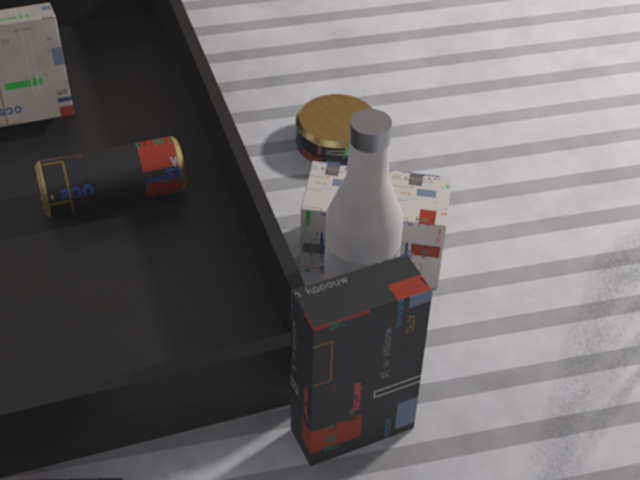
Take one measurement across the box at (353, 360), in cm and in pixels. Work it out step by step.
Physical size: about 9.8 cm
Endpoints: (291, 360), (422, 360)
Size in the image = 422 - 291 = 131 px
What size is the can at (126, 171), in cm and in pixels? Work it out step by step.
Physical size: about 13.2 cm
Endpoints: (40, 189), (182, 161)
Size in the image = sqrt((182 - 40)^2 + (189 - 161)^2) = 145 px
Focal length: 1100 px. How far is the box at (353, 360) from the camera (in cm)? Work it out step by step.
Depth = focal length * physical size / size in the image = 1100 * 9.8 / 131 = 82.3 cm
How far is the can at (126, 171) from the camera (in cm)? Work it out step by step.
Depth = focal length * physical size / size in the image = 1100 * 13.2 / 145 = 100.1 cm
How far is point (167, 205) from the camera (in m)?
1.053
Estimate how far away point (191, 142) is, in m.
1.120
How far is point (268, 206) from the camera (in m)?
0.949
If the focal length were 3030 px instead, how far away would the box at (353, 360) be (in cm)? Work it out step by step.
Depth = focal length * physical size / size in the image = 3030 * 9.8 / 131 = 226.7 cm
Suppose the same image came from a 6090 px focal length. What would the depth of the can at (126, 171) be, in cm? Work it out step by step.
Depth = focal length * physical size / size in the image = 6090 * 13.2 / 145 = 554.4 cm
